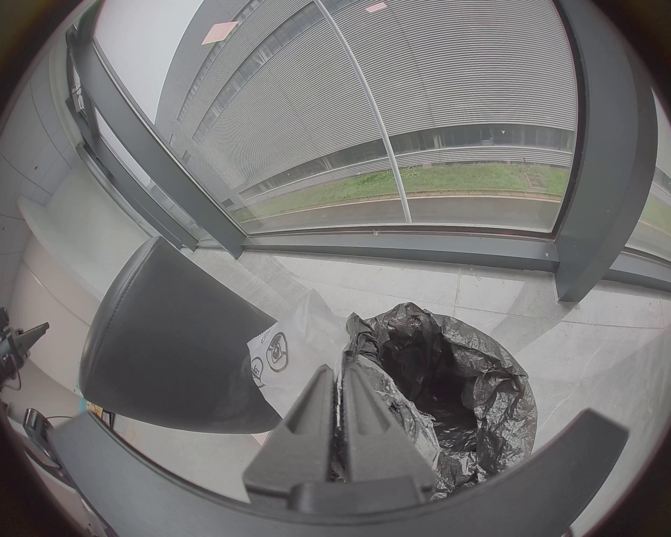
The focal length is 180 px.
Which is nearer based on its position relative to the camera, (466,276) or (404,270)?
(466,276)

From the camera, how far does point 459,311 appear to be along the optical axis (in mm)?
368

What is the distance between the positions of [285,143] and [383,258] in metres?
0.459

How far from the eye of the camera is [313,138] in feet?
1.350

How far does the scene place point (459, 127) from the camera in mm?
253

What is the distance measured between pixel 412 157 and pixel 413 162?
12 mm

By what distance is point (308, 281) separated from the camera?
66.0 centimetres

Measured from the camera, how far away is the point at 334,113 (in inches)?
13.28

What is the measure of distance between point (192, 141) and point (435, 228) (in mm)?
994

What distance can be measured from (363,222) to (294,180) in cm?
27.6

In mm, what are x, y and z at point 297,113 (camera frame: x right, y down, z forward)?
(-95, -389, 360)

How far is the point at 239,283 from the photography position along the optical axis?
35.25 inches

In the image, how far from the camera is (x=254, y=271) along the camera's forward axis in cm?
89.1

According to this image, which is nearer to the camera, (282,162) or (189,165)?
(282,162)

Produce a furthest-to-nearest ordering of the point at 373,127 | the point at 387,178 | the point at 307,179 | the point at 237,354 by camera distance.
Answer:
the point at 307,179, the point at 387,178, the point at 373,127, the point at 237,354

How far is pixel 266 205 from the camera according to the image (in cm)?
75.6

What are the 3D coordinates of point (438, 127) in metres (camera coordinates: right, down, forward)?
(0.205, -0.283, 0.274)

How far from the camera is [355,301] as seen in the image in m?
0.519

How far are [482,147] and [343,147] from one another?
1.045ft

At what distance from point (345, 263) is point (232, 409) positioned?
0.512m

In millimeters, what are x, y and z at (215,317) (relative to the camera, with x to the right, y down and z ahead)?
(-183, 73, 242)

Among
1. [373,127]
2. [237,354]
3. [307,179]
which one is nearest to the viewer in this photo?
[237,354]

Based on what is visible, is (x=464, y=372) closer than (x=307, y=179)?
Yes
